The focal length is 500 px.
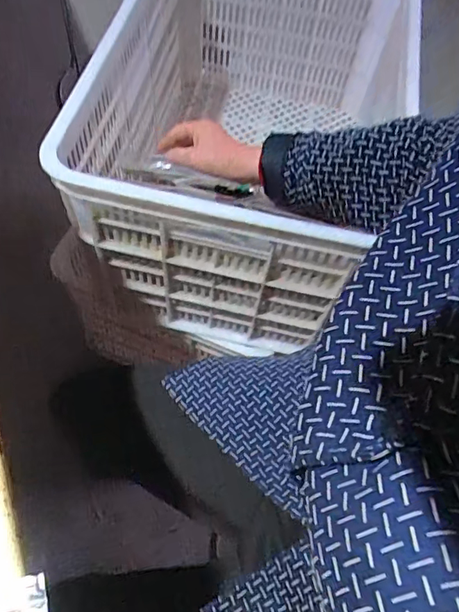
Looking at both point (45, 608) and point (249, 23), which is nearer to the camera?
point (45, 608)

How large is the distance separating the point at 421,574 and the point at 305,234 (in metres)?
0.39

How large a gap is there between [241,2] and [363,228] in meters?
0.64

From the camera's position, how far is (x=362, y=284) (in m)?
0.28

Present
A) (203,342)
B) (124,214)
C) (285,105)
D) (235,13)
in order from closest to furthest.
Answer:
(124,214), (203,342), (235,13), (285,105)

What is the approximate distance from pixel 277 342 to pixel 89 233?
1.100ft

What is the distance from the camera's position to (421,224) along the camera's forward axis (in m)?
0.29

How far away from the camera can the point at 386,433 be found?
0.23 meters

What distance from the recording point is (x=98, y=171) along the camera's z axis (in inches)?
28.16

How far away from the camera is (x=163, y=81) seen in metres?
0.93

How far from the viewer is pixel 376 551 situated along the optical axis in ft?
0.66

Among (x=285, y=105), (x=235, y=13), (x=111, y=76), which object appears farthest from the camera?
(x=285, y=105)

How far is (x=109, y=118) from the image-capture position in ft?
2.30

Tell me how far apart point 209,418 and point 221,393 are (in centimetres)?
3.1

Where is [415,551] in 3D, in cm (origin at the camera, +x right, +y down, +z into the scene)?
(6.9, 9.1, 19.0)

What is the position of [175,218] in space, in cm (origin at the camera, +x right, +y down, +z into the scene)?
(-6.0, -9.8, 55.8)

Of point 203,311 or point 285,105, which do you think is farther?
point 285,105

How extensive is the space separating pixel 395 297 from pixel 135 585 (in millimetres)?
424

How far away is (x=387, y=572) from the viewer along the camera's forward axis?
0.20m

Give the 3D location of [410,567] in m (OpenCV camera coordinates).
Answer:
(0.067, 0.096, 0.189)

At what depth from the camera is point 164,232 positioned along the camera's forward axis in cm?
59.4

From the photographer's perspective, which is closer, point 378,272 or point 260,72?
point 378,272

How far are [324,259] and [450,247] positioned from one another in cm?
31.5
